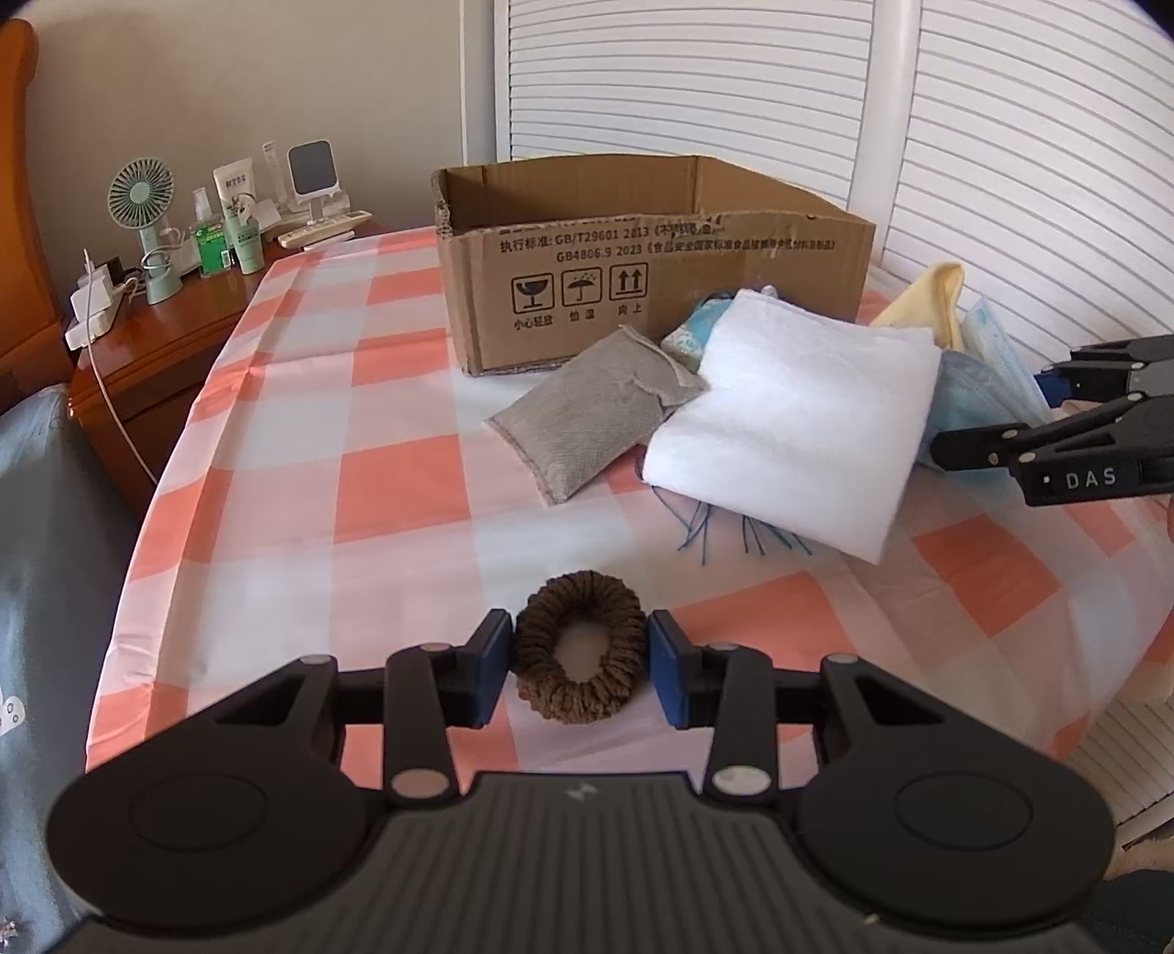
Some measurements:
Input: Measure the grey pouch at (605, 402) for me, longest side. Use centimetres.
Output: About 7.7 centimetres
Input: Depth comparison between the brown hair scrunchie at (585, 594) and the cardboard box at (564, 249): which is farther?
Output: The cardboard box
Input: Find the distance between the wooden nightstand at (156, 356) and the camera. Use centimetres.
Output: About 45.1 centimetres
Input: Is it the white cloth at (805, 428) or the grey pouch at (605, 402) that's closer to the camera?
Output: The white cloth
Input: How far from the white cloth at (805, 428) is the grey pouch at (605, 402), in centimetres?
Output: About 8.1 centimetres
